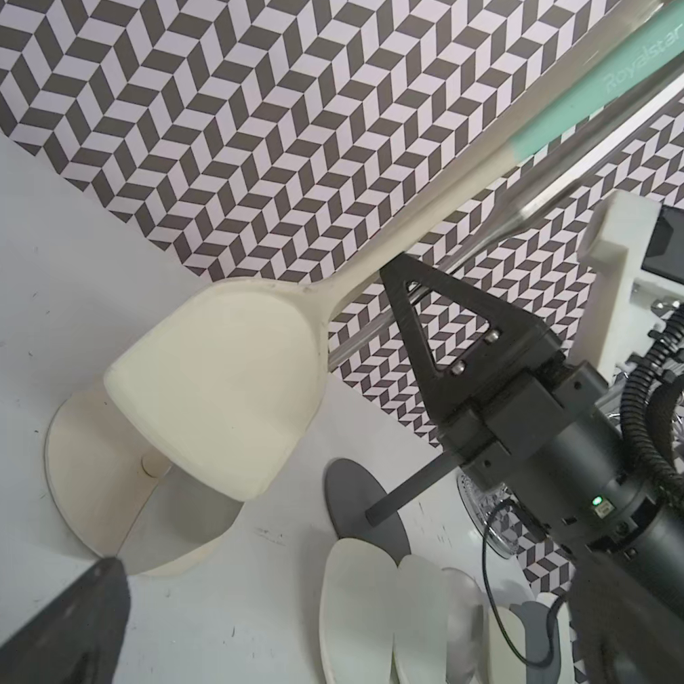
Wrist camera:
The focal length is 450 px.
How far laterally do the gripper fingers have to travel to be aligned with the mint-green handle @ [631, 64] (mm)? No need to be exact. Right: 119 millimeters.
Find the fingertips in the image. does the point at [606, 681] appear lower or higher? Lower.
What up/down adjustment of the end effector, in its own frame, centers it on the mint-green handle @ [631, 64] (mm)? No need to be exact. Up: 88 millimeters.
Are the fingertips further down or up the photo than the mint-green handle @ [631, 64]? Down.
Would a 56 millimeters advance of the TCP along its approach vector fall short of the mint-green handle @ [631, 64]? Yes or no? Yes.
